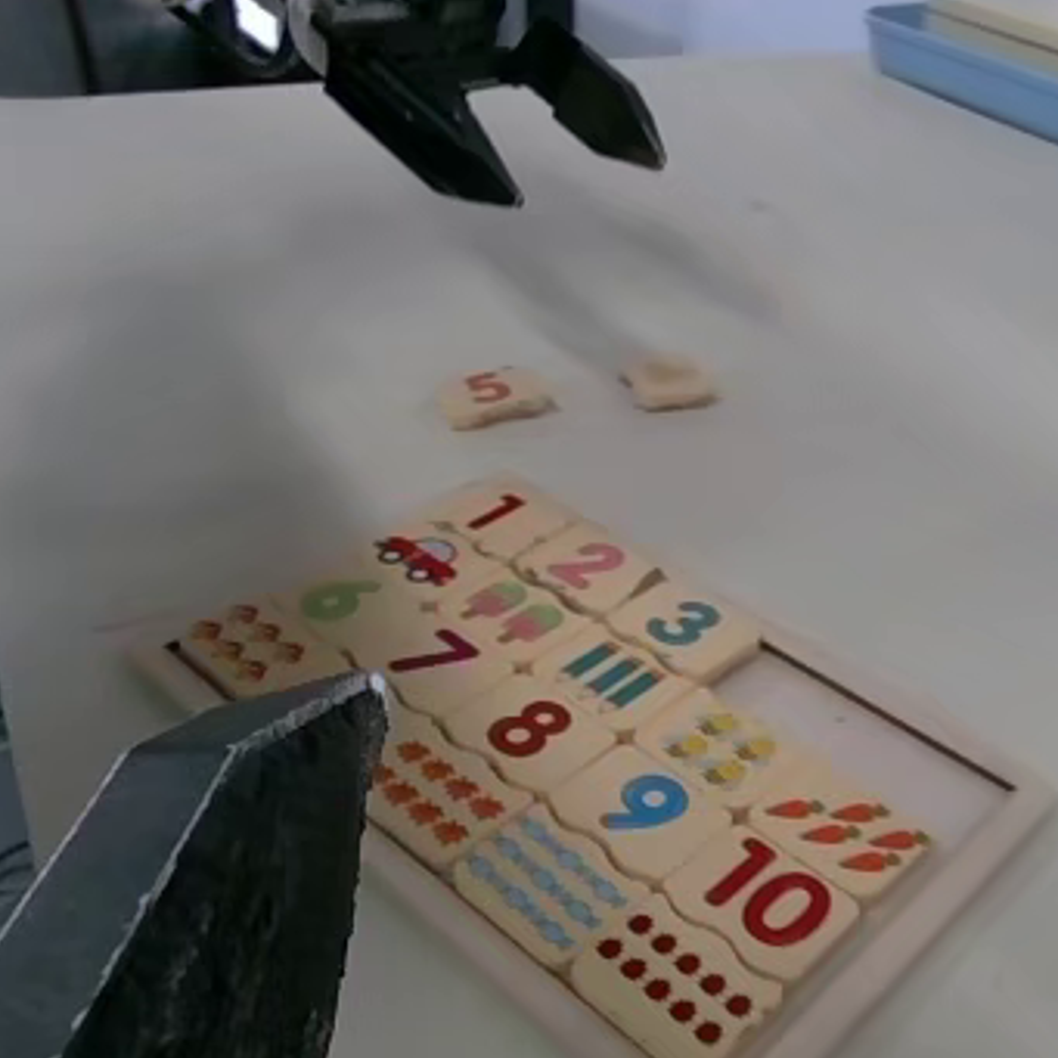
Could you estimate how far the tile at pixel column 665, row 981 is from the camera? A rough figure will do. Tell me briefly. The tile at pixel column 665, row 981 appears at a camera distance of 9 in.
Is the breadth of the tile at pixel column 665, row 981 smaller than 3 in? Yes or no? Yes
